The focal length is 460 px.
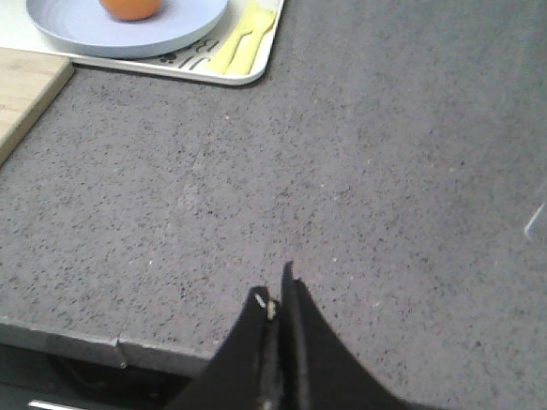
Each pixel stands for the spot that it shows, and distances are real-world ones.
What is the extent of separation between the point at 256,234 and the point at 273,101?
0.167 metres

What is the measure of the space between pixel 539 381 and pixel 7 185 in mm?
413

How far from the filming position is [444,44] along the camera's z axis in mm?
553

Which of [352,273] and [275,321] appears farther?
[352,273]

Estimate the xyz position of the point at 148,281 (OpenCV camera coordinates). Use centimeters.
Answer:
(-8.7, 5.4, 32.5)

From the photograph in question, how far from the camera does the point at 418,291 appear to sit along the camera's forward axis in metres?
0.334

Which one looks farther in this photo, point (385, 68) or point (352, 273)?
point (385, 68)

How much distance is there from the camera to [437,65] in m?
0.524

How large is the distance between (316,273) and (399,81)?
0.879ft

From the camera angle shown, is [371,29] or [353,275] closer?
[353,275]

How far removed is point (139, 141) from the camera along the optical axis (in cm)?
41.5

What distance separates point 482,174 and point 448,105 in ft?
0.323

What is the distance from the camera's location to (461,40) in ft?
1.840

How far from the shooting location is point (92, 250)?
0.340 metres

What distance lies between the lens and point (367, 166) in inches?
16.25

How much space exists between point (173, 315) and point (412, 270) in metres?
0.175

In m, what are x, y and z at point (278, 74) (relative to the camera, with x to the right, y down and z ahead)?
(0.005, -0.141, 0.495)

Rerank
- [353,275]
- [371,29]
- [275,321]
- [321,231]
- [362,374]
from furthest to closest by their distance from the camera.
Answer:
[371,29] > [321,231] > [353,275] > [275,321] > [362,374]

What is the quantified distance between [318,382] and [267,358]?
16 millimetres

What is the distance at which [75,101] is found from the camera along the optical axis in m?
0.448

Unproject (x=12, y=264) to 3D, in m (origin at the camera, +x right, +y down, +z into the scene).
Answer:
(-0.185, 0.042, 0.331)

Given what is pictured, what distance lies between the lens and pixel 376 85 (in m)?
0.494

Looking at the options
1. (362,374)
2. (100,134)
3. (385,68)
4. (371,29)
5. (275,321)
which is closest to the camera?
(362,374)
